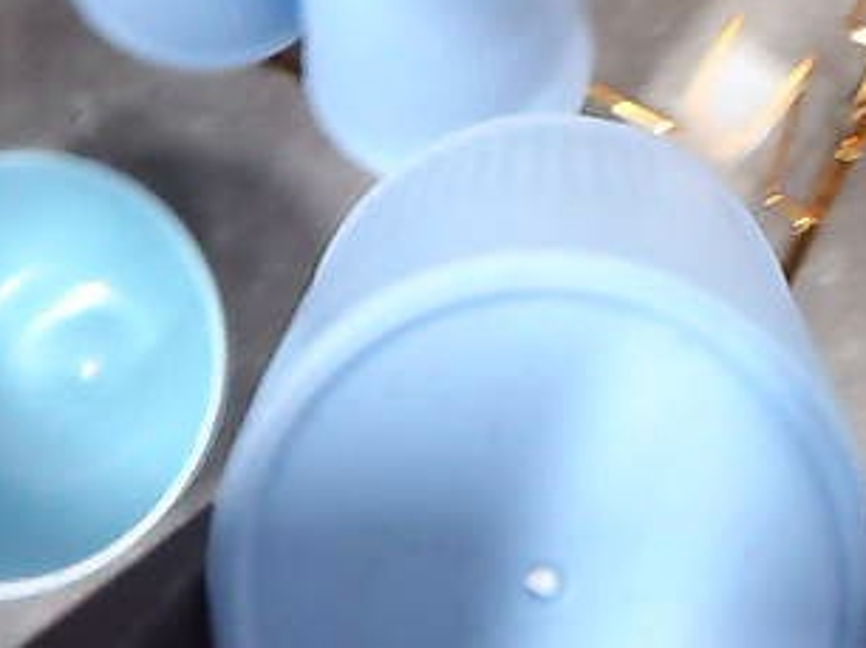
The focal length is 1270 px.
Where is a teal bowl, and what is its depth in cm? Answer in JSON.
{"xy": [12, 352], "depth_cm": 39.0}
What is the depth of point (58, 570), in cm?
33.8
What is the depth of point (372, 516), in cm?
10.2
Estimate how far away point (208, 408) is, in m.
0.338
